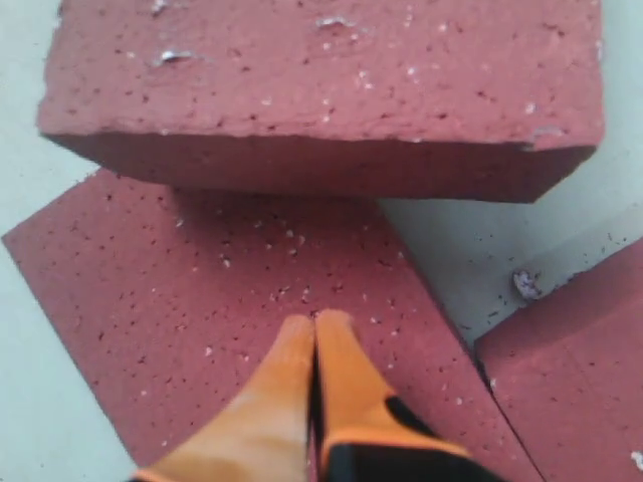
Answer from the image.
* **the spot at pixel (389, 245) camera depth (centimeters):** 16.2
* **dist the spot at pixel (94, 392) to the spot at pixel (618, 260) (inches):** 7.7
